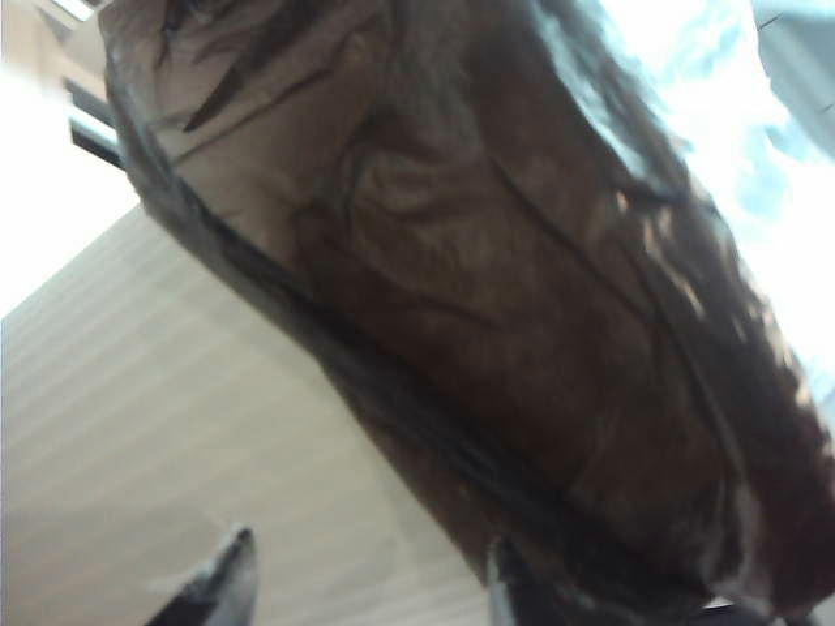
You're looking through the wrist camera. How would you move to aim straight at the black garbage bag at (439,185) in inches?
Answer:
right by 0.4 inches, up by 1.8 inches
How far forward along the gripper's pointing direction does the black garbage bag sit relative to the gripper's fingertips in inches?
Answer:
2.0 inches
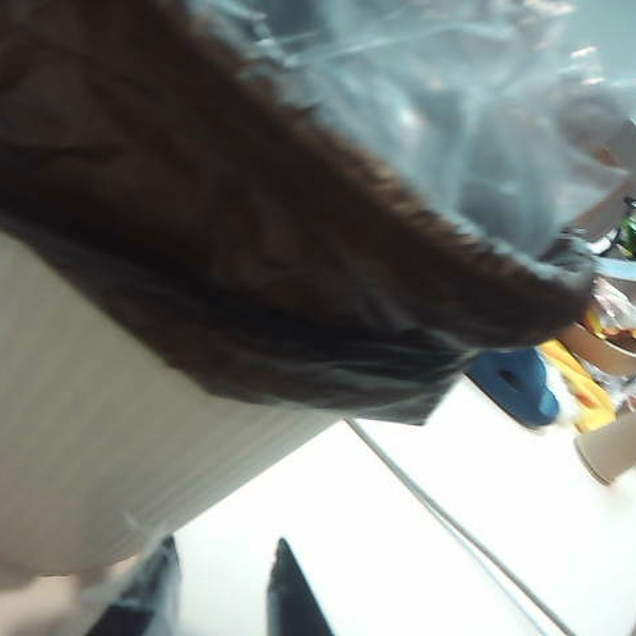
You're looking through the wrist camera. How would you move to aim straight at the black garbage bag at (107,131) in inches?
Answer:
left by 1.2 inches, up by 2.0 inches
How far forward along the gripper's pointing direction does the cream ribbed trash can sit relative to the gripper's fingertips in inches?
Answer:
4.1 inches
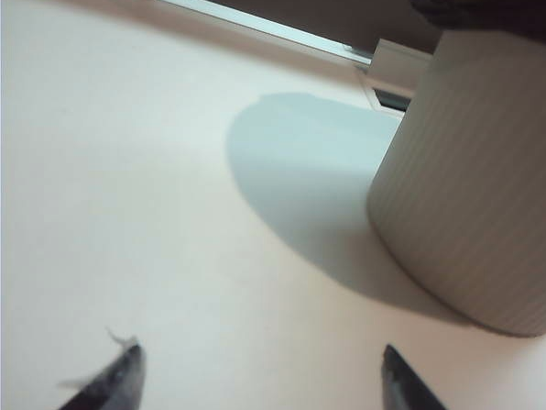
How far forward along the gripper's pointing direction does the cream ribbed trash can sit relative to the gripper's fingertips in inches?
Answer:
5.9 inches
